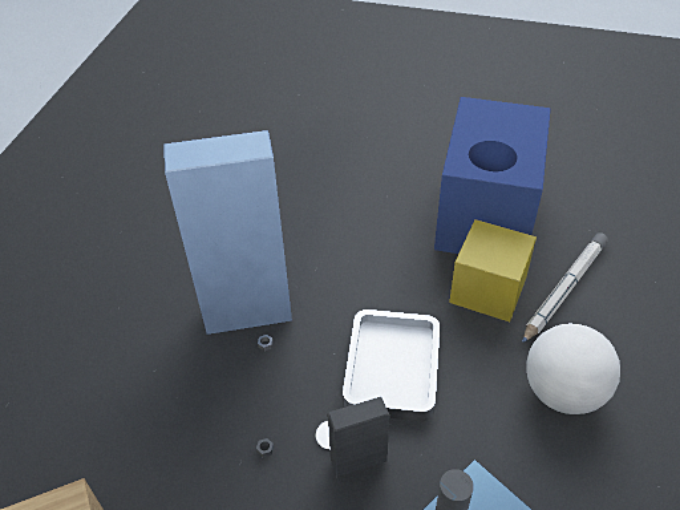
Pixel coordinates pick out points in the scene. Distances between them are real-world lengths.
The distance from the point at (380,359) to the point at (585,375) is 135 mm.
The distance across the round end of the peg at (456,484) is 16 mm.
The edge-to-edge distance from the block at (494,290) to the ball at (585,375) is 36 mm.
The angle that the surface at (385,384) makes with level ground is 0 degrees.
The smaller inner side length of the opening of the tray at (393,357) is 51 mm.
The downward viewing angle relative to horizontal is 47 degrees.
